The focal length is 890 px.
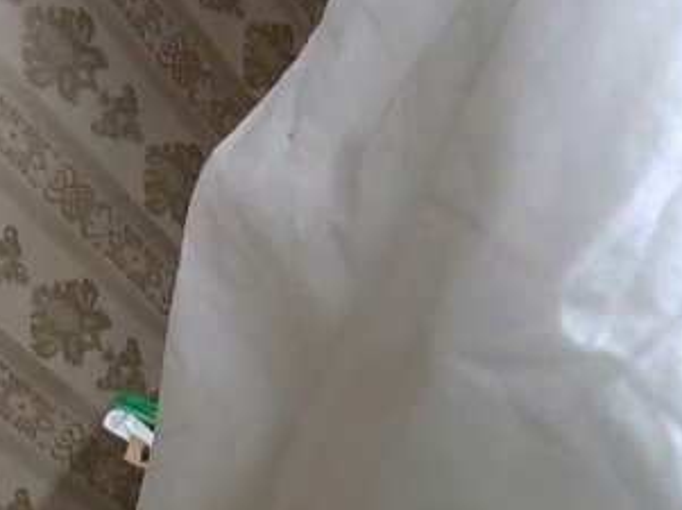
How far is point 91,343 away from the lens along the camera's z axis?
0.665 metres

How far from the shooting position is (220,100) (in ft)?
2.398

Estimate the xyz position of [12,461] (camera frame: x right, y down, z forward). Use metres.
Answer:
(-0.243, 0.152, 0.627)

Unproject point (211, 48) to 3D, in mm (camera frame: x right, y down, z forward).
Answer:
(-105, -166, 720)

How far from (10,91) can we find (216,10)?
0.191m

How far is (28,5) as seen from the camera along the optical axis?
608 millimetres

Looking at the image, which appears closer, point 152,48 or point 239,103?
point 152,48

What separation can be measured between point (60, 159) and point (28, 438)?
20.7 centimetres

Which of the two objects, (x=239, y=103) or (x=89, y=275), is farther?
(x=239, y=103)

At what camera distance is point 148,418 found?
49.6cm

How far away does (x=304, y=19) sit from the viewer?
786mm

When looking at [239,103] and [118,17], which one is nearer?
[118,17]

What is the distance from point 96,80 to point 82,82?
0.011 m

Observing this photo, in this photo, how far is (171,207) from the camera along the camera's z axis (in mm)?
706

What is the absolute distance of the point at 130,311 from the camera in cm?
68.8

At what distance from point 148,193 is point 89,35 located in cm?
12.6

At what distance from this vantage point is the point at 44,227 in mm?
630

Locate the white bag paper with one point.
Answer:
[567, 336]
